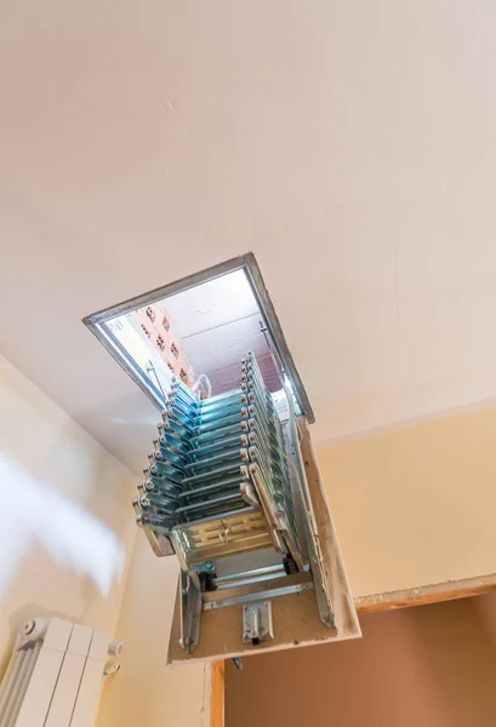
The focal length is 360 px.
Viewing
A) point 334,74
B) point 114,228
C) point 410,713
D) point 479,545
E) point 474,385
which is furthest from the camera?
point 410,713

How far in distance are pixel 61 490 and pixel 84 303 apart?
732mm

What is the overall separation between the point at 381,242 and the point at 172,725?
5.41 ft

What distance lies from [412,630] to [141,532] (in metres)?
1.89

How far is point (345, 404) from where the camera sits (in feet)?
5.25

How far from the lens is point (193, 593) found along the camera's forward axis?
105 cm

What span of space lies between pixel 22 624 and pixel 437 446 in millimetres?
1656

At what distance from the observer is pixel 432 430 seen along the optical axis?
65.3 inches

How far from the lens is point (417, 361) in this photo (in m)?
1.47

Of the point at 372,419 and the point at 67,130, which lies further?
the point at 372,419

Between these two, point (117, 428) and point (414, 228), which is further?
point (117, 428)

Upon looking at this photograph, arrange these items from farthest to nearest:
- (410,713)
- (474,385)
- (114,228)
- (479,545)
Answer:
(410,713) → (474,385) → (479,545) → (114,228)

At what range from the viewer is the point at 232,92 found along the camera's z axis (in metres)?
0.87

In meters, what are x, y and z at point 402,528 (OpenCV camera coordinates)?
(0.60, 0.64, 1.40)

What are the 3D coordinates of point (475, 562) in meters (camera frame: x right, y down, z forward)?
(0.79, 0.69, 1.25)

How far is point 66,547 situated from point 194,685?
65 centimetres

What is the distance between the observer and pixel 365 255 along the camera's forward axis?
1.15 meters

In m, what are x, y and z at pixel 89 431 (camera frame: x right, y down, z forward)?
(-0.73, 0.31, 1.65)

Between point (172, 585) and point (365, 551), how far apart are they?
2.58ft

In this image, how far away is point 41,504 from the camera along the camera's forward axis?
128cm

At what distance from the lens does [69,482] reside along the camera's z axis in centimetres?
145

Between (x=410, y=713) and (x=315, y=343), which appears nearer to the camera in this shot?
(x=315, y=343)

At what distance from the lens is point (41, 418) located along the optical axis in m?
1.43
